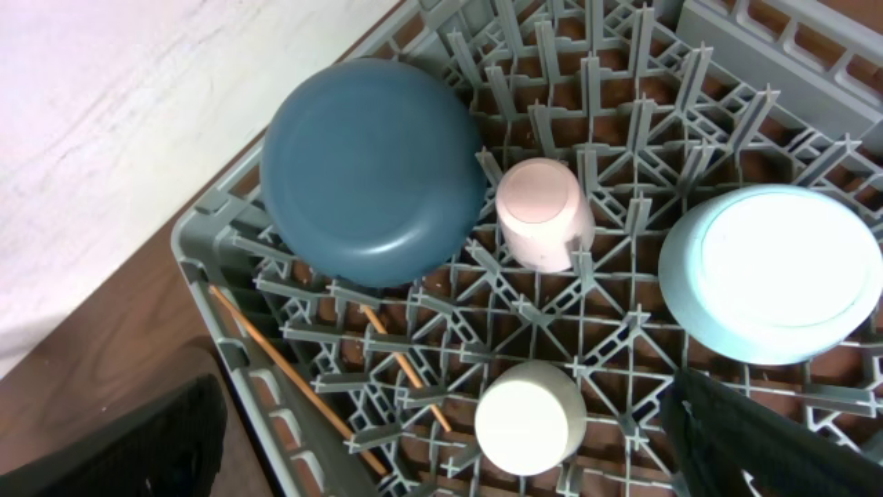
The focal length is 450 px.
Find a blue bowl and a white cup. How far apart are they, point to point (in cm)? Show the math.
Blue bowl: pixel (373, 177), depth ≈ 35.1 cm
White cup: pixel (531, 407), depth ≈ 27.3 cm
Difference across the image ≈ 18.7 cm
Depth difference = 35.1 - 27.3 = 7.8 cm
Distance = √(difference across the image² + depth difference²) = √(18.7² + 7.8²) = 20.3 cm
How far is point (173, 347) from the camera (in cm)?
51.7
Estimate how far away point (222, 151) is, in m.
0.550
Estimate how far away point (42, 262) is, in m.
0.514
